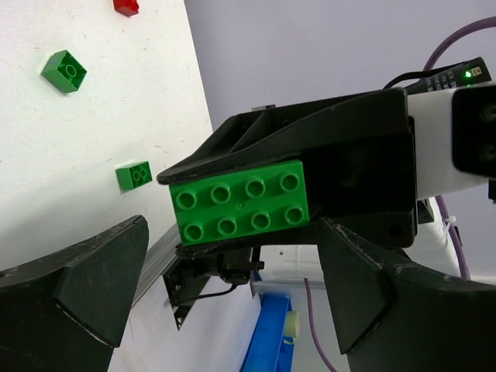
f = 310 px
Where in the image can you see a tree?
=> Tree not found.
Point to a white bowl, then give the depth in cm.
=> No white bowl in view.
